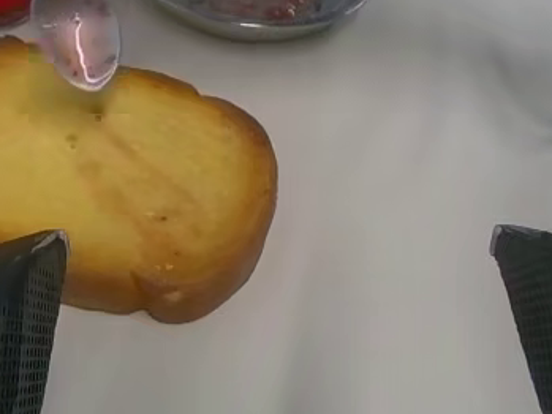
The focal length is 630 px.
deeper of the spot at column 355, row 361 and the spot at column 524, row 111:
the spot at column 524, row 111
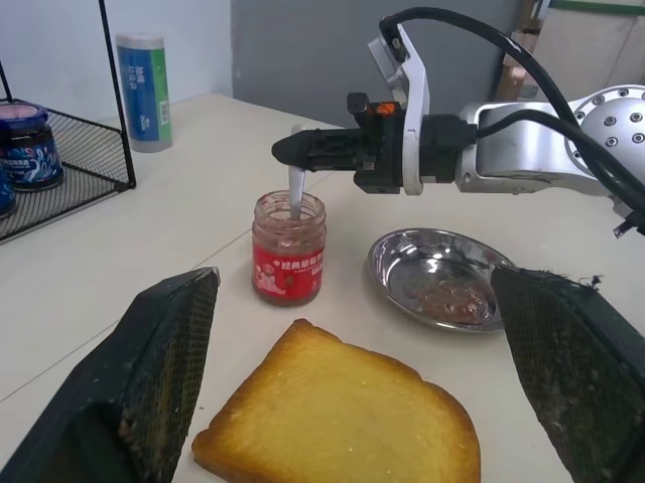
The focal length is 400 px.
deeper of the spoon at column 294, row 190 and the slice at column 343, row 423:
the spoon
